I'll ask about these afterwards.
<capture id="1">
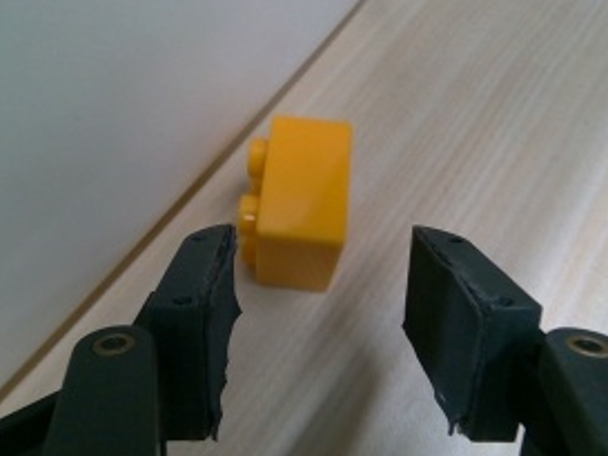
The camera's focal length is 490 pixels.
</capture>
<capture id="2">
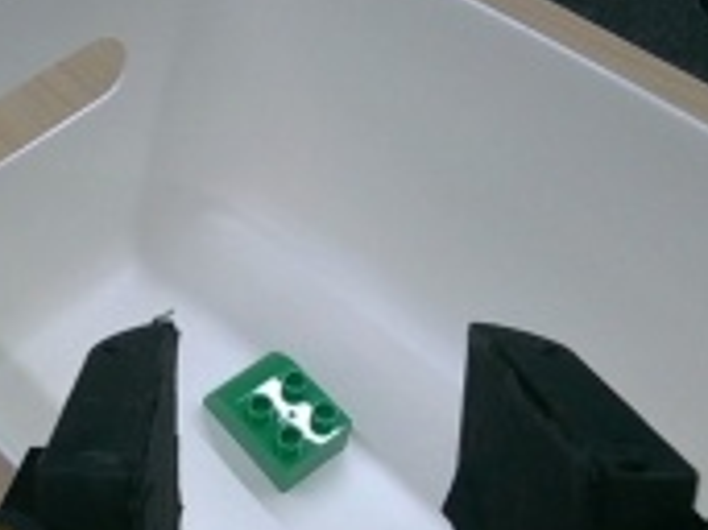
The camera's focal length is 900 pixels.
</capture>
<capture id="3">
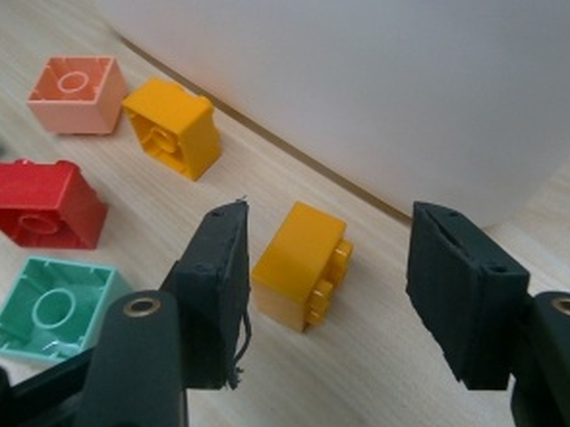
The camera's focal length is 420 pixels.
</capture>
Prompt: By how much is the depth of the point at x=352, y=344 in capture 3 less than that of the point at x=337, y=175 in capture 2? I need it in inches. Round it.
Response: 8

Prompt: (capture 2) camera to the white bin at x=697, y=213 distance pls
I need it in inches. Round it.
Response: 10

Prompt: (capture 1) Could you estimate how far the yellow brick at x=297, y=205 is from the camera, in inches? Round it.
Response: 4

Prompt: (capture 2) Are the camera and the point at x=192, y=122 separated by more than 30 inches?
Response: No

